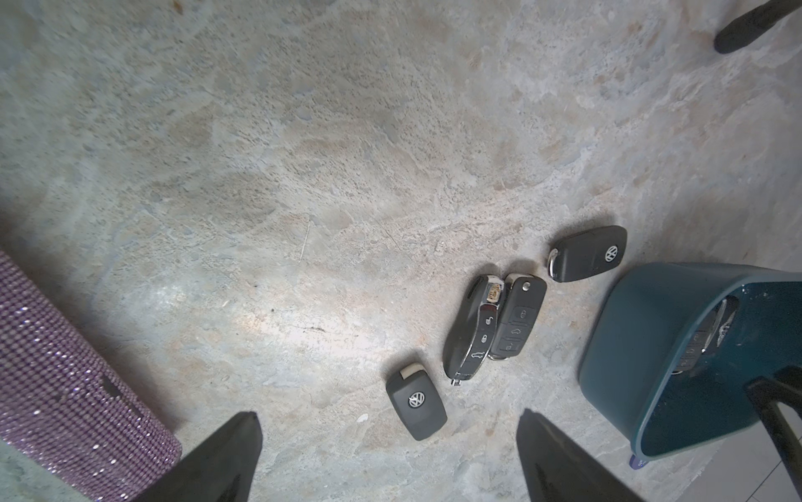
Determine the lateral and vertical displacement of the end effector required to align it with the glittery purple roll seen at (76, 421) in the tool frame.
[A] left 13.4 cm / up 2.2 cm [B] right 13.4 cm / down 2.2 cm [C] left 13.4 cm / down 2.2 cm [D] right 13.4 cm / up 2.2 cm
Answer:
C
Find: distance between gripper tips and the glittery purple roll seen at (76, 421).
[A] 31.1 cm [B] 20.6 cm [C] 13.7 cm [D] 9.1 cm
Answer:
C
